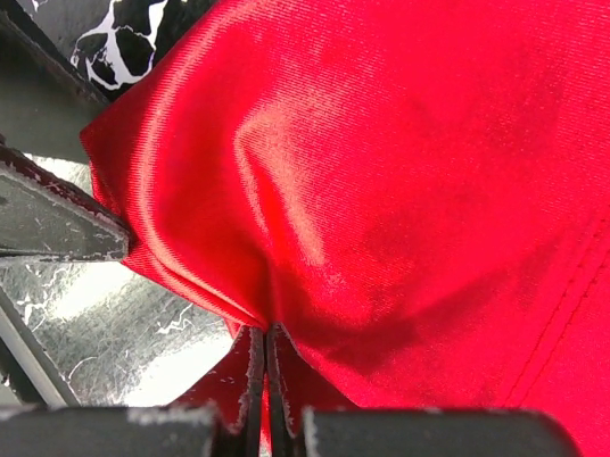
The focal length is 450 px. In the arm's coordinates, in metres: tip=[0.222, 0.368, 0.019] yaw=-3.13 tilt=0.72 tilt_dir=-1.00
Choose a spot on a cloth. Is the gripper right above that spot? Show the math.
Cloth: pixel (386, 175)
Spot straight below the gripper: (274, 321)
Gap right in the picture: about 0.037 m
Gap up in the picture: about 0.051 m
Picture right, in the arm's axes = (cos(yaw), sin(yaw)) = (cos(-3.13), sin(-3.13)) = (-1.000, -0.012)
Picture up, in the arm's axes = (-sin(yaw), cos(yaw)) = (0.012, -1.000)
Move = gap right * picture right + gap up * picture up = 0.037 * (-1.000, -0.012) + 0.051 * (0.012, -1.000) = (-0.036, -0.051) m
Target = tip + move = (0.222, 0.368) + (-0.036, -0.051) = (0.186, 0.317) m
Distance to move = sqrt((-0.036)^2 + (-0.051)^2) = 0.062 m
Lined up (within 0.02 m)? 0.062 >= 0.02, so no
